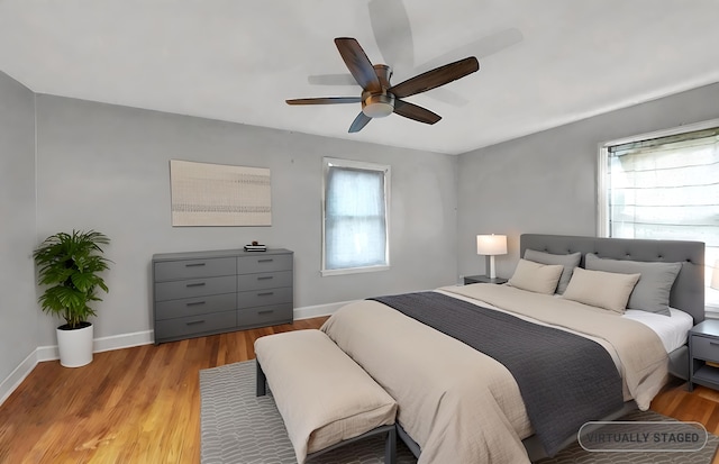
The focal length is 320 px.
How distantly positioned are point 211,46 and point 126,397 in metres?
2.54

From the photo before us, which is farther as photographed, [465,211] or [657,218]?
[465,211]

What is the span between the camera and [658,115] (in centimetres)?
303

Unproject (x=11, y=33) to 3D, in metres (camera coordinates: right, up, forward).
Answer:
(-2.14, 1.22, 1.98)

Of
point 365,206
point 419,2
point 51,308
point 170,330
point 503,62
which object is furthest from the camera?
point 365,206

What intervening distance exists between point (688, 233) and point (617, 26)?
209cm

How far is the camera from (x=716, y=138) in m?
2.70

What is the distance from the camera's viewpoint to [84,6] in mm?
1736

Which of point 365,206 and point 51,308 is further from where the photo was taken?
point 365,206

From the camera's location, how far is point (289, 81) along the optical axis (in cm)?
264

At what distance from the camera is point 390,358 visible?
6.03 feet

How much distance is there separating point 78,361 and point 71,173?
5.64ft

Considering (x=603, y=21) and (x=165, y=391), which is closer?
(x=603, y=21)

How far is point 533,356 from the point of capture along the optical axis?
1729mm

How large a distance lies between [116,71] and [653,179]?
15.7 feet

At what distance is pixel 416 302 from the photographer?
2795mm

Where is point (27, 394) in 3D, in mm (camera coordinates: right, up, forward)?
(-2423, -1189, 2350)

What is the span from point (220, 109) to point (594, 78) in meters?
3.41

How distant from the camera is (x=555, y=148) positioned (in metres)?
3.90

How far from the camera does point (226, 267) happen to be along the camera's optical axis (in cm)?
349

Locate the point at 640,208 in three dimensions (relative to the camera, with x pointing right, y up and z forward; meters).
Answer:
(2.79, 0.23, 3.19)

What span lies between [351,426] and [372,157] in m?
3.74

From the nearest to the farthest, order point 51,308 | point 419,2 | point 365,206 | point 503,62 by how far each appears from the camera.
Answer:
1. point 419,2
2. point 503,62
3. point 51,308
4. point 365,206
